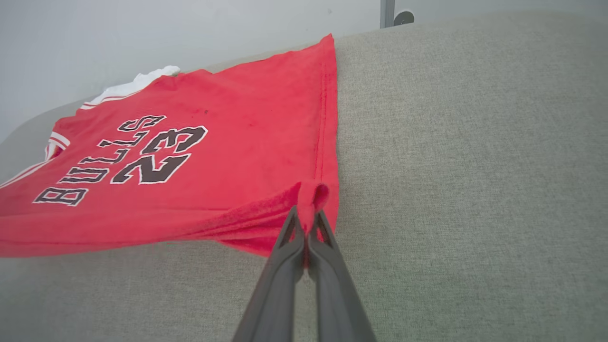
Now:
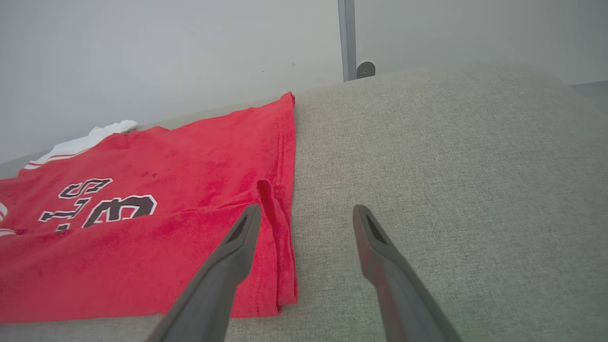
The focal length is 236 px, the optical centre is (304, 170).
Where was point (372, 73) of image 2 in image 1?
[411, 21]
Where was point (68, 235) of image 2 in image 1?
[134, 158]
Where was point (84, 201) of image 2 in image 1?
[143, 134]
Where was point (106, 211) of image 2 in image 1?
[165, 140]
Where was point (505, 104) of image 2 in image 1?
[548, 52]
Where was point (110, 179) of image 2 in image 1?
[164, 116]
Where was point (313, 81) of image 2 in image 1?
[347, 32]
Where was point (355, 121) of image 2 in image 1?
[394, 64]
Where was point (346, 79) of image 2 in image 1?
[383, 26]
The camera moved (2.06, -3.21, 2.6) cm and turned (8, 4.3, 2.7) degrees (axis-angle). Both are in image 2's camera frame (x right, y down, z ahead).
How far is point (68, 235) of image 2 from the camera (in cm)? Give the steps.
In image 1: (134, 158)
Lens distortion: too large to triangulate
Depth by eye ≈ 22.2 cm
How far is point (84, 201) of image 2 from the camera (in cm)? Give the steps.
In image 1: (143, 134)
Lens distortion: too large to triangulate
Depth by eye ≈ 25.9 cm
